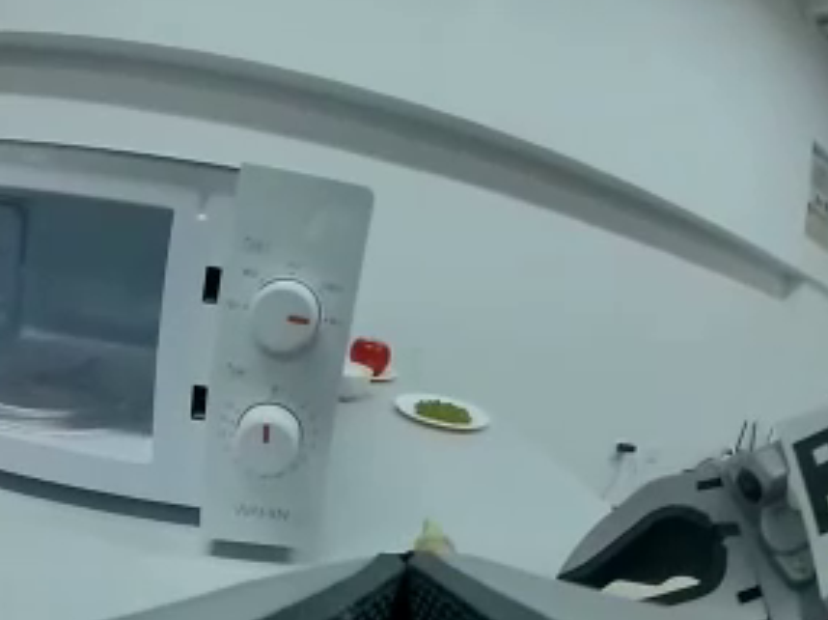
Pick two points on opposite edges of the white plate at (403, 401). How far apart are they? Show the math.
Real span ≈ 15.9 cm
Edge pixels: (394, 402), (491, 421)
Span in pixels = √((491 − 394)² + (421 − 402)²) = 99 px
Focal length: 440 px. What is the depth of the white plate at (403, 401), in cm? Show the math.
Depth = focal length × real span ÷ span in pixels = 440 × 15.9 ÷ 99 = 70.7 cm
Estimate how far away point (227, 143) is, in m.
1.207
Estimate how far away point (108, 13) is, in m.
0.919
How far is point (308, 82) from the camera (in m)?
1.164
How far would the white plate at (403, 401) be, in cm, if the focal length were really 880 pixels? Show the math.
Depth = focal length × real span ÷ span in pixels = 880 × 15.9 ÷ 99 = 141.3 cm
